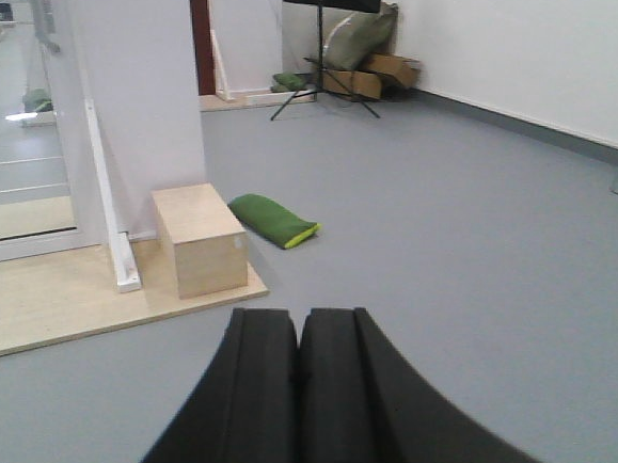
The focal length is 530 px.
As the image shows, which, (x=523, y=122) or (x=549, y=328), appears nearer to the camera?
(x=549, y=328)

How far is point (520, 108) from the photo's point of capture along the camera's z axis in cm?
344.7

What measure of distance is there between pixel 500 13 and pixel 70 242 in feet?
9.790

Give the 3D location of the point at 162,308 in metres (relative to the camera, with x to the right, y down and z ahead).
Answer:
(-0.460, 0.243, 1.669)

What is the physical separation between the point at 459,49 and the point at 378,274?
8.463 feet

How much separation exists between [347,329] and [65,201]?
6.711 feet

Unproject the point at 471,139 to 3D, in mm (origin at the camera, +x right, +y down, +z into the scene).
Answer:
(1050, -601, 3420)

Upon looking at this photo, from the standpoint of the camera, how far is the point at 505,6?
11.139 feet

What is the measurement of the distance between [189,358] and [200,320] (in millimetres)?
176

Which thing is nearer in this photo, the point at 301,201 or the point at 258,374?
the point at 258,374

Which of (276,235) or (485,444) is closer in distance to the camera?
(485,444)

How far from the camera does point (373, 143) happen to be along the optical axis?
10.955ft

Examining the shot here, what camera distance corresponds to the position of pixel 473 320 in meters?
1.658

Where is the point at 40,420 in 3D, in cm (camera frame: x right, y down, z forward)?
(-64.2, 45.2, 127.9)

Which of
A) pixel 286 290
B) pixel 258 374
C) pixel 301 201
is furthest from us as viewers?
pixel 301 201

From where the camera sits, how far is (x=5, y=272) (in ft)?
6.103

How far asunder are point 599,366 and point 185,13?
5.562 ft

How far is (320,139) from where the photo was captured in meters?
3.450

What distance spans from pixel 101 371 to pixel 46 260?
2.279 feet

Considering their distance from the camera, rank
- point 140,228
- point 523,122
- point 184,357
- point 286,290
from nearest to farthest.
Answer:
1. point 184,357
2. point 286,290
3. point 140,228
4. point 523,122

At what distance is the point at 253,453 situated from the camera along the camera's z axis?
0.290 ft

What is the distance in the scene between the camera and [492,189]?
2633mm

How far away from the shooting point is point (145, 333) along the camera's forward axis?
159.1 cm
